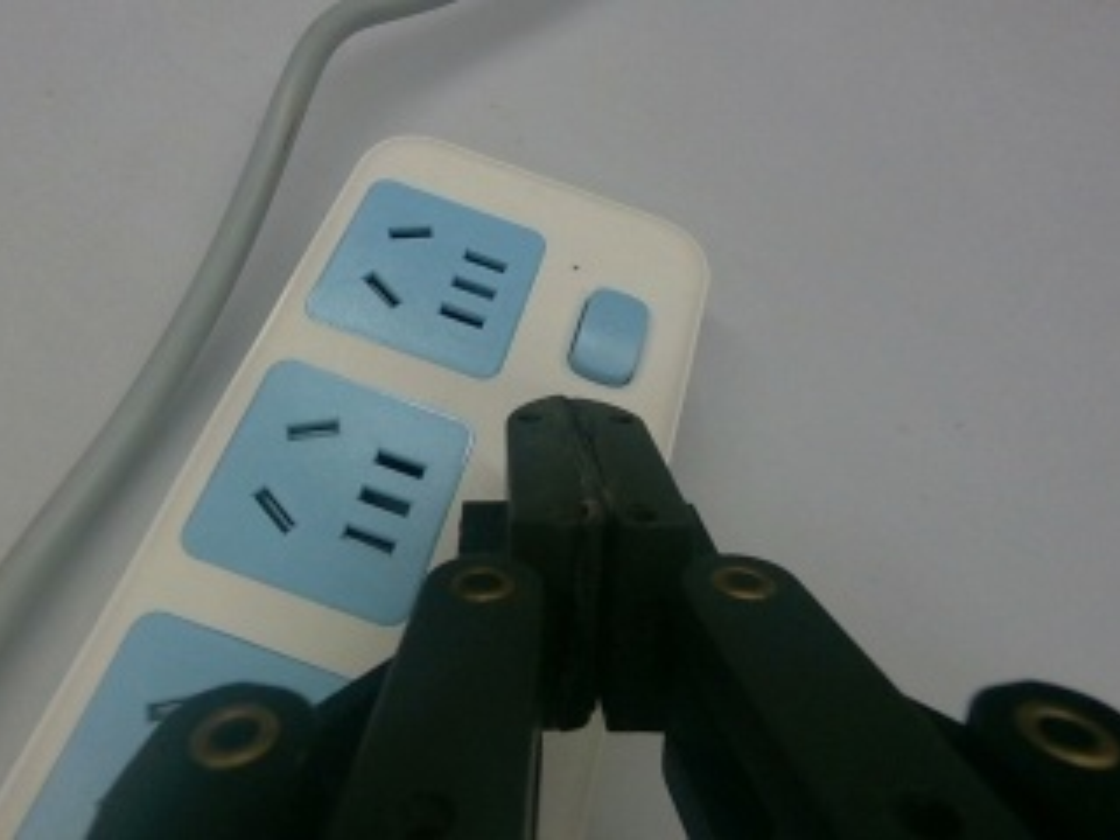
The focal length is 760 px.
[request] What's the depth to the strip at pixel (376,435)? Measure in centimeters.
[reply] Along the camera's viewing axis, the strip at pixel (376,435) is 11.7 cm out.
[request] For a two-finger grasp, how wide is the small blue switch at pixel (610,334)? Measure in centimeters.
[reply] Edge to edge, the small blue switch at pixel (610,334) spans 1.1 cm.
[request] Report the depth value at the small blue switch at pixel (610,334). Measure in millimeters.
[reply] From the lens, the small blue switch at pixel (610,334) is about 131 mm away.
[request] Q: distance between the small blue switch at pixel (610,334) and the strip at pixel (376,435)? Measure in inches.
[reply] The distance separating the small blue switch at pixel (610,334) and the strip at pixel (376,435) is roughly 1.7 in.
